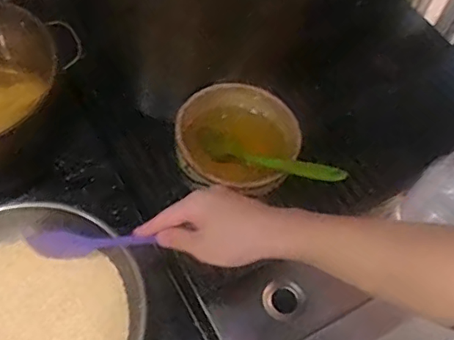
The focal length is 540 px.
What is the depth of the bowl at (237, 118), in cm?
68.5
